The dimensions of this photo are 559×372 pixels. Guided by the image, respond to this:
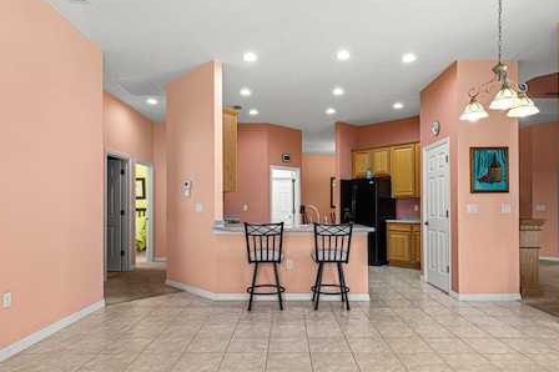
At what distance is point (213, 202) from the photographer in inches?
179

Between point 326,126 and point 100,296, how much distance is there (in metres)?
5.62

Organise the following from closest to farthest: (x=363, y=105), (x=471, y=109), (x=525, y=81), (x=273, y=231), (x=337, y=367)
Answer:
1. (x=337, y=367)
2. (x=471, y=109)
3. (x=273, y=231)
4. (x=525, y=81)
5. (x=363, y=105)

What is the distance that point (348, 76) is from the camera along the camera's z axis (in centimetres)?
506

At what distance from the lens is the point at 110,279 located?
5968 mm

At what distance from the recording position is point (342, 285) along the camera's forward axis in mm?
4108

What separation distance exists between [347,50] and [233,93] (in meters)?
2.20

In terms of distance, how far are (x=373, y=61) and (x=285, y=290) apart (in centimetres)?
302

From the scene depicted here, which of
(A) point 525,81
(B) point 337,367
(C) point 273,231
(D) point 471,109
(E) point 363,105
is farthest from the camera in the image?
(E) point 363,105

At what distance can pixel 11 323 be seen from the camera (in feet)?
9.44

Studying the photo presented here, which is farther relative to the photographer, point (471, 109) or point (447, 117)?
point (447, 117)

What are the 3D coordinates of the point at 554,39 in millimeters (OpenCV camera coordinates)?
(2970, -1577, 3912)

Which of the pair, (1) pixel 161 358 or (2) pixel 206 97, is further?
(2) pixel 206 97

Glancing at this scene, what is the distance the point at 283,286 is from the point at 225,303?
0.74 meters

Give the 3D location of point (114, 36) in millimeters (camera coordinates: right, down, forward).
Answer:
(-1735, -1565, 3956)

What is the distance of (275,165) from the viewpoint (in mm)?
7834

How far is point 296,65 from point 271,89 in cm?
98

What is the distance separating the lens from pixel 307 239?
4.56m

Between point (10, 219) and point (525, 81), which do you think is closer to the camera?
point (10, 219)

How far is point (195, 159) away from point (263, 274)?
69.0 inches

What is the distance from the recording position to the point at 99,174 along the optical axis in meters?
4.15

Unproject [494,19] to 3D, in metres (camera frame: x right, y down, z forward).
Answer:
(2.07, -1.59, 3.51)

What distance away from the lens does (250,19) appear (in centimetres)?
357
